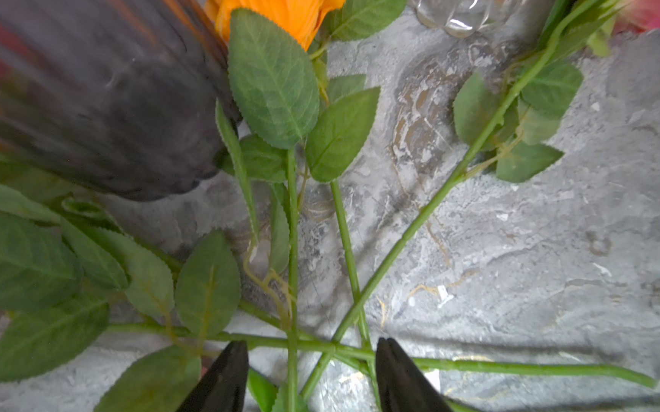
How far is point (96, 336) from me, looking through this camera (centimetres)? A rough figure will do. 12
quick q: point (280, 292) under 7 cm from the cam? no
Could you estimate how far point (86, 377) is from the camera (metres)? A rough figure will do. 0.14
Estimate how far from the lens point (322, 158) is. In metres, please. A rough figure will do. 0.13
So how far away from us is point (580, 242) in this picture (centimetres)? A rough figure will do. 17
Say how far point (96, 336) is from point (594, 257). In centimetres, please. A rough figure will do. 29
